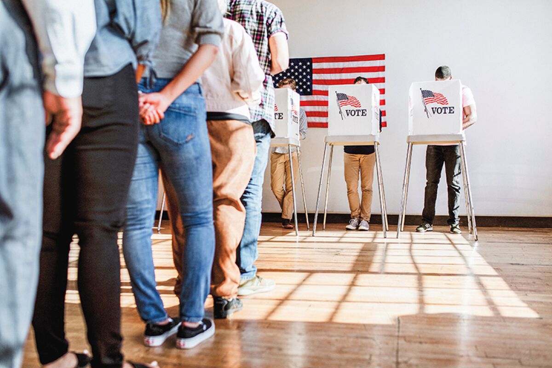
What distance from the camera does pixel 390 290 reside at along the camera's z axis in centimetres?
201

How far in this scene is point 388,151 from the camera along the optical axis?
529cm

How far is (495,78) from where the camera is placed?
5.07 meters

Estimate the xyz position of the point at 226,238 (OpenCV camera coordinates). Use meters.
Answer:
(-0.16, 0.18, 1.59)

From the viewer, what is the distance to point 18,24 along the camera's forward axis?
707mm

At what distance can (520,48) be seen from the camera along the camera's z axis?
503 cm

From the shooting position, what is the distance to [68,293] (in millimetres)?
1968

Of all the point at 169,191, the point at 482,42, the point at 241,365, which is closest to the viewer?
the point at 241,365

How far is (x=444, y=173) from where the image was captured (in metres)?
5.13

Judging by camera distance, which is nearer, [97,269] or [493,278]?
[97,269]

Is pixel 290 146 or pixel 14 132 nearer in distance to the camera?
pixel 14 132

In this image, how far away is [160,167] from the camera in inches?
54.6

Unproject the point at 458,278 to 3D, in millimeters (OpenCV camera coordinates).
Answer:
(829, 427, 2262)

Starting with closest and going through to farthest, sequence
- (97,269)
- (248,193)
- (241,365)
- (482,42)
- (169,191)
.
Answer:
(97,269), (241,365), (169,191), (248,193), (482,42)

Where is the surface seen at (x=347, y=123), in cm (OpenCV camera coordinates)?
(55, -47, 381)

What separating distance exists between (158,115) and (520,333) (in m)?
1.18

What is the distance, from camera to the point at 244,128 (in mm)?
1609

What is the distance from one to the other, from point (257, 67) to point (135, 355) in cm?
89

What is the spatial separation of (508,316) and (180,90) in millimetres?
1261

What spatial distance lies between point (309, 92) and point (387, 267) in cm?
322

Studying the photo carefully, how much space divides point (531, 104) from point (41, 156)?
5234 mm

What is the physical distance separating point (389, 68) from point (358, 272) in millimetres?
3419

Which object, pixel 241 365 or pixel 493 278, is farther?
pixel 493 278
